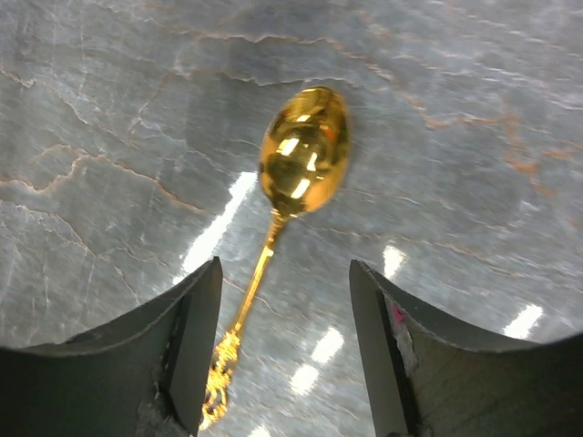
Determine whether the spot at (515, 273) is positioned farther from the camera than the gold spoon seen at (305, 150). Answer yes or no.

Yes.

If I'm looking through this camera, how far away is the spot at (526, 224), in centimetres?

17.8 centimetres.

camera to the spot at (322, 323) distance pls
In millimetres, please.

199 millimetres.

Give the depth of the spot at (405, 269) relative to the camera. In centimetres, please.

18.9 centimetres.

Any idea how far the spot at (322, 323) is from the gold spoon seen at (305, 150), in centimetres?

9.9 centimetres.

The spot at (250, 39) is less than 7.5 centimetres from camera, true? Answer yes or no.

No.

